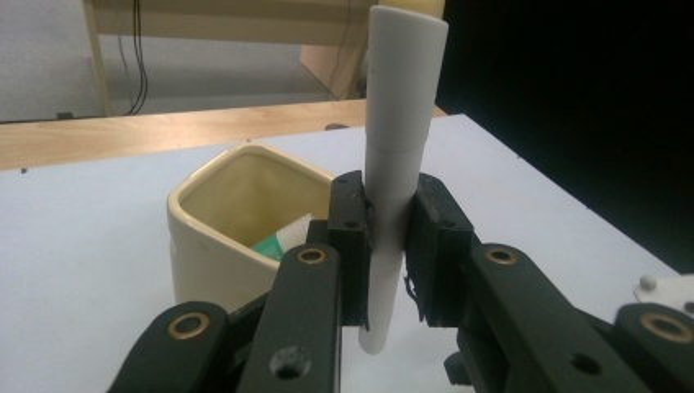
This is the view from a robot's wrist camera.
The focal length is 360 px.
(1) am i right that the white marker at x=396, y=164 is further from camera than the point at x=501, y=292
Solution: Yep
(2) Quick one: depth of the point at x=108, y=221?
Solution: Approx. 11.2 inches
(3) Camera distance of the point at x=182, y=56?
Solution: Approx. 73.4 inches
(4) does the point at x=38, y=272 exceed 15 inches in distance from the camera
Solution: Nope
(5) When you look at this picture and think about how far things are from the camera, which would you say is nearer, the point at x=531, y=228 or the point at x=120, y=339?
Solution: The point at x=120, y=339
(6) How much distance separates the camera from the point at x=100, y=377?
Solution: Approx. 8.1 inches
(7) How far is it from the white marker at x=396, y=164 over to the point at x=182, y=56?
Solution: Approx. 83.2 inches
